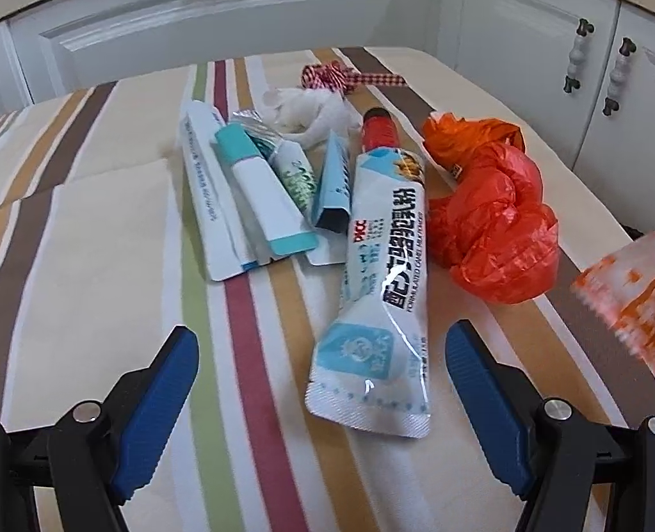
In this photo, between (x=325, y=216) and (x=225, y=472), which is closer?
(x=225, y=472)

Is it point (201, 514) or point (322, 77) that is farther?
point (322, 77)

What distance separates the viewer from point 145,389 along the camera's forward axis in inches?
3.26

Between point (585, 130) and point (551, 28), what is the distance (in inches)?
6.60

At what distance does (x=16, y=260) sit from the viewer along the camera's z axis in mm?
181

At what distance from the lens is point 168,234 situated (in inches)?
7.65

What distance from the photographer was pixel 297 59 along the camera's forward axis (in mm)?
371

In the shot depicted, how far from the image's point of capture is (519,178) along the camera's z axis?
0.159 meters

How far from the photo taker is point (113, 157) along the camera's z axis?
250 millimetres

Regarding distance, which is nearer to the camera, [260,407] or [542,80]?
[260,407]

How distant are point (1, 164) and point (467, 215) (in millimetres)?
377

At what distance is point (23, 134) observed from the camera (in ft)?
0.967

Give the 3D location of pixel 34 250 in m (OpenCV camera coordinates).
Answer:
(-0.174, -0.005, 0.186)

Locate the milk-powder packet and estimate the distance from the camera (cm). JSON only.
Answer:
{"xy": [378, 287], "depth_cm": 14.3}

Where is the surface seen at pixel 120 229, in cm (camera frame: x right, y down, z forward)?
(-11.6, -1.8, 19.8)

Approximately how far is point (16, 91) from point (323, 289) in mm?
661

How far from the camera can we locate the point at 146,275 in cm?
17.6
